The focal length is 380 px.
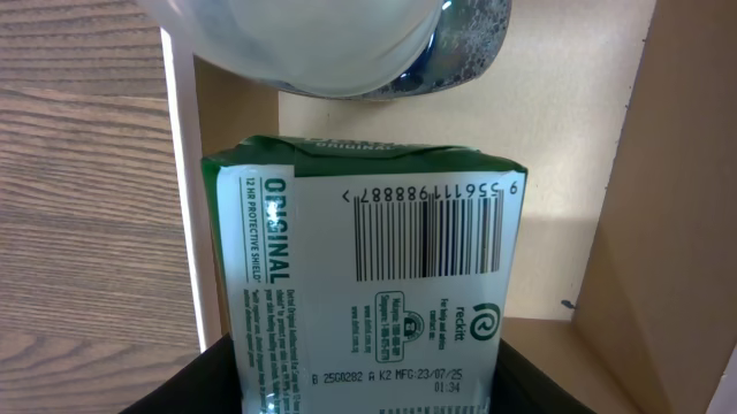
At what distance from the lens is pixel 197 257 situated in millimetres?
114

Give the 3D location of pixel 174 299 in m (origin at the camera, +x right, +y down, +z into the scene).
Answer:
(-0.125, 0.058, 0.237)

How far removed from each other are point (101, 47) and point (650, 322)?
0.967 feet

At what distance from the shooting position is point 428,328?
0.07 metres

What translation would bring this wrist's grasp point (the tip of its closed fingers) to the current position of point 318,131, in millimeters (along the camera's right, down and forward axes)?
(-26, -74, 104)

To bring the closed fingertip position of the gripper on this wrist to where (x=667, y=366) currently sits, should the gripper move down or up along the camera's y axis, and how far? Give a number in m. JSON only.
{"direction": "down", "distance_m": 0.031}

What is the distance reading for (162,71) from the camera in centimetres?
19.2

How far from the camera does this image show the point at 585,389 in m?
0.18

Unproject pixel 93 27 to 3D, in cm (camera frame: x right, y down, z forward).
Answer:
(-13.9, -9.2, 18.6)

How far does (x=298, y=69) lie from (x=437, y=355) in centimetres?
6.1

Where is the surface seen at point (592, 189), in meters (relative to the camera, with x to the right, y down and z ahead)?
(0.122, -0.011, 0.204)

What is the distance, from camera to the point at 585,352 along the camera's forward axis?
0.21 meters

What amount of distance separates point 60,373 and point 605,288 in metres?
0.36

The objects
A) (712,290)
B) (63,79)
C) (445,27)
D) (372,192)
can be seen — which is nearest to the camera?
(372,192)

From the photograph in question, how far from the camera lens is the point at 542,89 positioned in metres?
0.19

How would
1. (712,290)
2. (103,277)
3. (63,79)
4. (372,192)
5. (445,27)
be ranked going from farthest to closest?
(103,277)
(63,79)
(712,290)
(445,27)
(372,192)

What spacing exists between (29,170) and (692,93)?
33.3 cm

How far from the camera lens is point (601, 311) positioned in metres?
0.20

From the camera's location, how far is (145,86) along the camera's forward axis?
0.20 m

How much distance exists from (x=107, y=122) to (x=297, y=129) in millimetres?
105

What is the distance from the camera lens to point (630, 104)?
18.9 centimetres

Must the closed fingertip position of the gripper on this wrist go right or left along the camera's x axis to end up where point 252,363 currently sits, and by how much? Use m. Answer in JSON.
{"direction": "left", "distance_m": 0.020}

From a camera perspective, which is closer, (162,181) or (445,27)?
(445,27)

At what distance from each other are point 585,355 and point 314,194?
0.694 feet

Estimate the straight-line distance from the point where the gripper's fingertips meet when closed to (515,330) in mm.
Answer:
159

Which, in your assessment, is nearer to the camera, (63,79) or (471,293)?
(471,293)

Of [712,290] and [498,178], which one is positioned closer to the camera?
[498,178]
